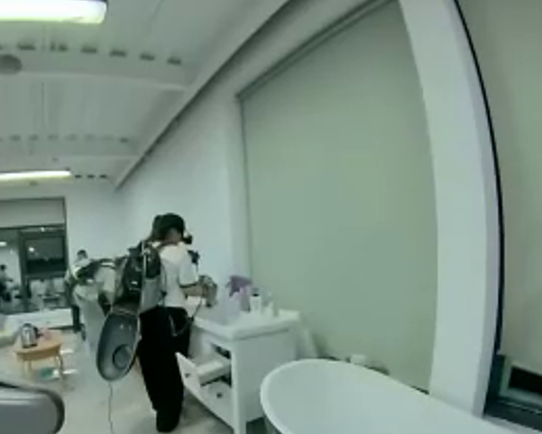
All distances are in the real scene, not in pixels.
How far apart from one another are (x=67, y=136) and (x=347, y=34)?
3.427 metres

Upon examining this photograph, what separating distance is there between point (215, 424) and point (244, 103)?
98.08 inches

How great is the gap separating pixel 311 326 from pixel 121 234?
11.723ft

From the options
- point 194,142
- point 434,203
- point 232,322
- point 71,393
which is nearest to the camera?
point 434,203

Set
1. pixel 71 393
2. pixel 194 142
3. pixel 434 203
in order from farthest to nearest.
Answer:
pixel 194 142
pixel 71 393
pixel 434 203

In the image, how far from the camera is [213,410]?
171.2 cm

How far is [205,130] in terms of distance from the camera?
2837 mm

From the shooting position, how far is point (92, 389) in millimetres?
2227

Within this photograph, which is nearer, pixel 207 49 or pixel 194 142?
pixel 207 49

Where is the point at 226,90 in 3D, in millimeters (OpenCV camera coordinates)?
(-338, -1046, 2602)

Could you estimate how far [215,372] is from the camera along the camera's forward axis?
1.550 metres

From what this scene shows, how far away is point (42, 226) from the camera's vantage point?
12.987 feet

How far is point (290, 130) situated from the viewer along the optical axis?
2.235 meters

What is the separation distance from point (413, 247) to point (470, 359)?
586mm

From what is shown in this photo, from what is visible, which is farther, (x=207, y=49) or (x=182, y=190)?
(x=182, y=190)

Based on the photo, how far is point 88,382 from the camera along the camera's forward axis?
92.86 inches

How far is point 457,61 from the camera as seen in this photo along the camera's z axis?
123.3 cm

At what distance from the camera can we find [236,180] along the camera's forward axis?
100.38 inches

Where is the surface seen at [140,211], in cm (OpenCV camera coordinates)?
(-182.2, -12.5, 426.1)

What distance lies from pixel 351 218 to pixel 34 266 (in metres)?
4.402

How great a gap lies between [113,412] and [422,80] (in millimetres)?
2756

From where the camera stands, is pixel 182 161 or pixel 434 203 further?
pixel 182 161

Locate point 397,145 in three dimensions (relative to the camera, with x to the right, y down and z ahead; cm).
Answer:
(63.7, -37.4, 163.3)
